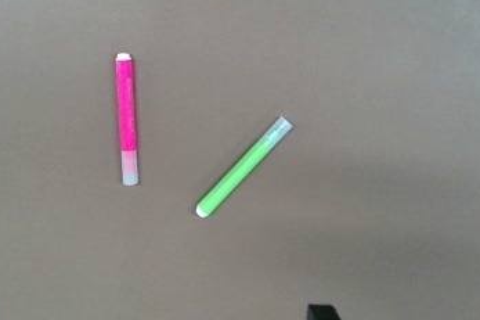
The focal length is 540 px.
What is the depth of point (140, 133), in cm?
54.9
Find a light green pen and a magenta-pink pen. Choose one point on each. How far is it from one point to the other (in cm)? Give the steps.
Light green pen: at (259, 151), depth ~ 54.3 cm
Magenta-pink pen: at (123, 58), depth ~ 52.3 cm
Difference in the image plane ~ 16.3 cm
Depth difference = 54.3 - 52.3 = 2.0 cm
Total distance = sqrt(difference in the image plane**2 + depth difference**2) = sqrt(16.3**2 + 2.0**2) = 16.4 cm
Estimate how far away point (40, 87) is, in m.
0.540
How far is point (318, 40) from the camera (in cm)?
53.4
